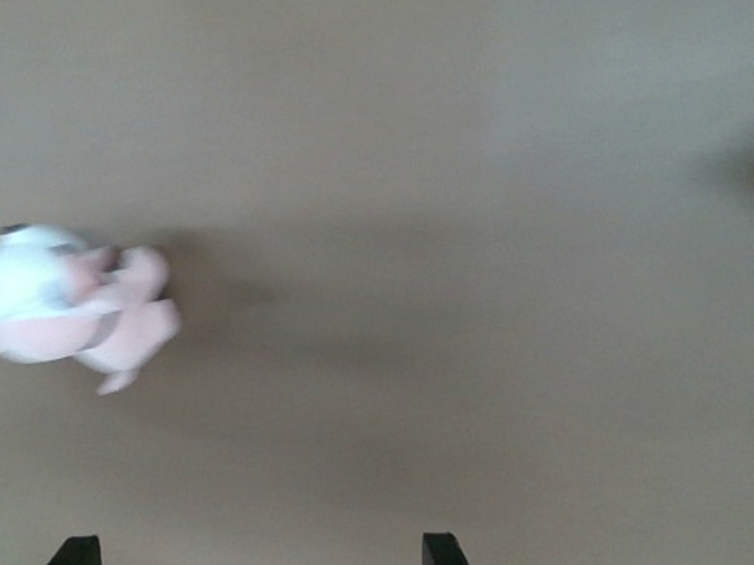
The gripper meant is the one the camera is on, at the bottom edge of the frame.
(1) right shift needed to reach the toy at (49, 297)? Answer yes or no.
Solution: No
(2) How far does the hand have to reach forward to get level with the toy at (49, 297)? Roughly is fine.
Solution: Estimated 347 mm.
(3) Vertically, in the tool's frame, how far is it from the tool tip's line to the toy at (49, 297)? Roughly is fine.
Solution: Nudge it 36 mm up.
